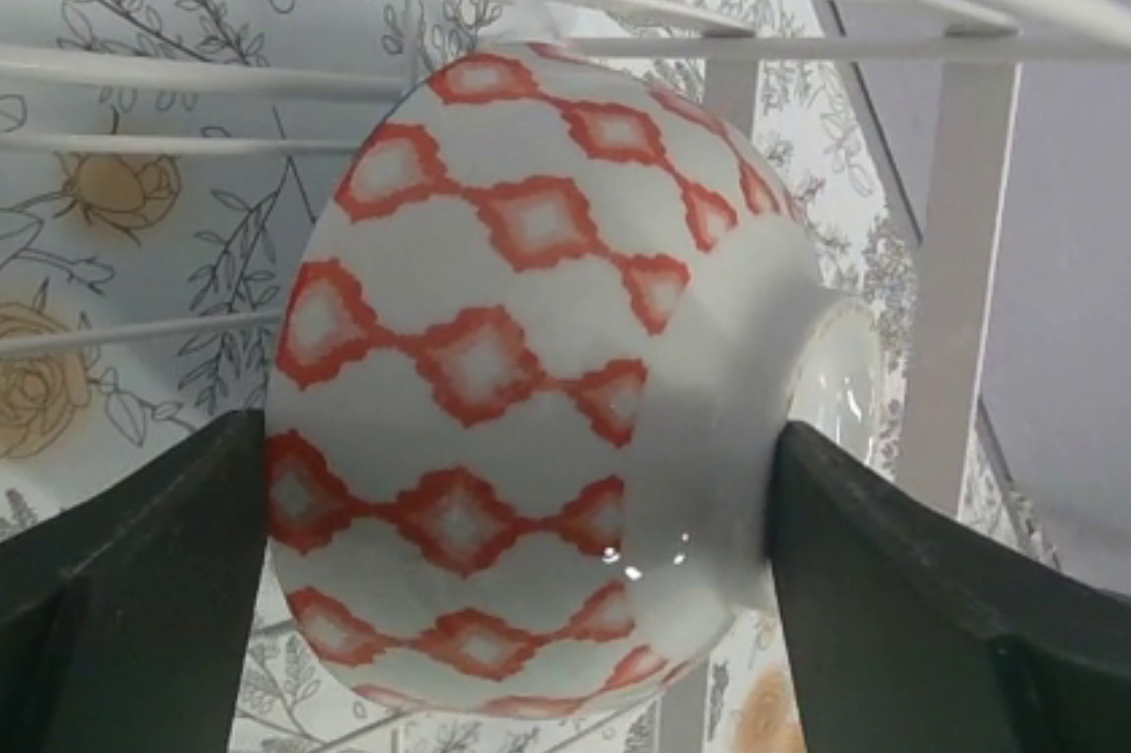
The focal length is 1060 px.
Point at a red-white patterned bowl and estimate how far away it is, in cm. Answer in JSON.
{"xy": [560, 327], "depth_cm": 12.2}
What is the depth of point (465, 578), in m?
0.12
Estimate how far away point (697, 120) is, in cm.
14.6
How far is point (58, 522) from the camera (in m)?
0.10
